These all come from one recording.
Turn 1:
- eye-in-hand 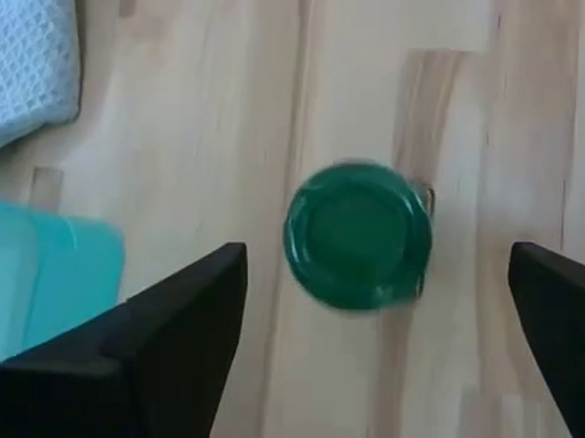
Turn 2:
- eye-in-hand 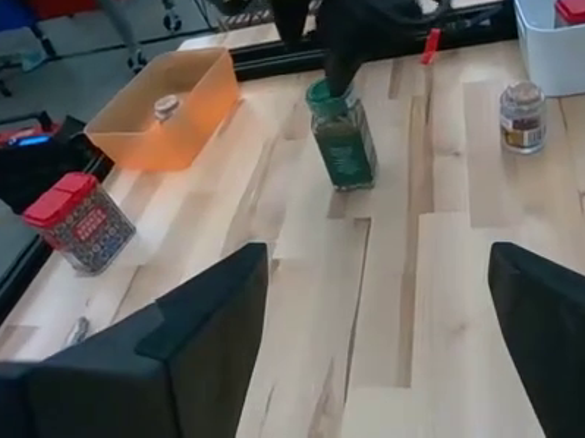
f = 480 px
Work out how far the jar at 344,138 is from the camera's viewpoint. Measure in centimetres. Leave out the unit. 42.9
